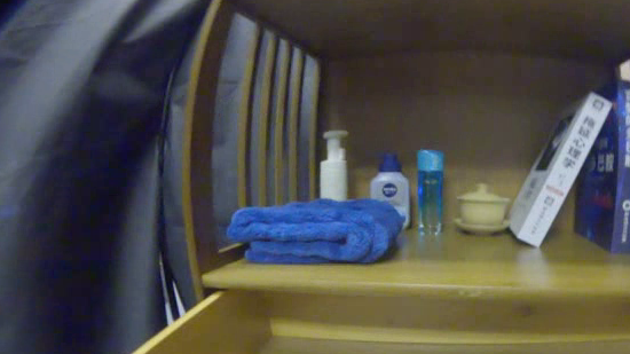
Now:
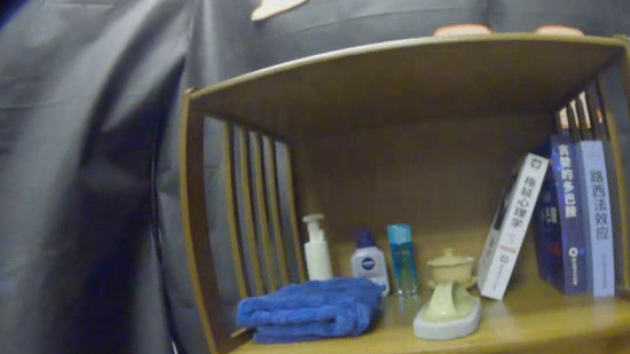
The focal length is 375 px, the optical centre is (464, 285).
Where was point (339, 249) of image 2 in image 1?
[359, 172]
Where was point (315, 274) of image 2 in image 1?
[328, 194]
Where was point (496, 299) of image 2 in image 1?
[533, 245]
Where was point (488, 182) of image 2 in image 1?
[534, 125]
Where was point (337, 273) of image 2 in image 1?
[353, 196]
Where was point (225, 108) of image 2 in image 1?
[259, 7]
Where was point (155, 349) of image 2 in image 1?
[139, 274]
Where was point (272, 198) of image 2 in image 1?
[292, 110]
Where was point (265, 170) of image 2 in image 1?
[290, 80]
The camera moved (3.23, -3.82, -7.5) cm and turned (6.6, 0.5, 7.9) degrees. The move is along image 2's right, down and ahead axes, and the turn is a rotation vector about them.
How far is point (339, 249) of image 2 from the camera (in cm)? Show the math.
In image 1: (359, 172)
Lens distortion: too large to triangulate
Depth by eye: about 71.7 cm
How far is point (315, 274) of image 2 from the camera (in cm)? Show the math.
In image 1: (328, 194)
Lens distortion: too large to triangulate
Depth by eye: about 64.4 cm
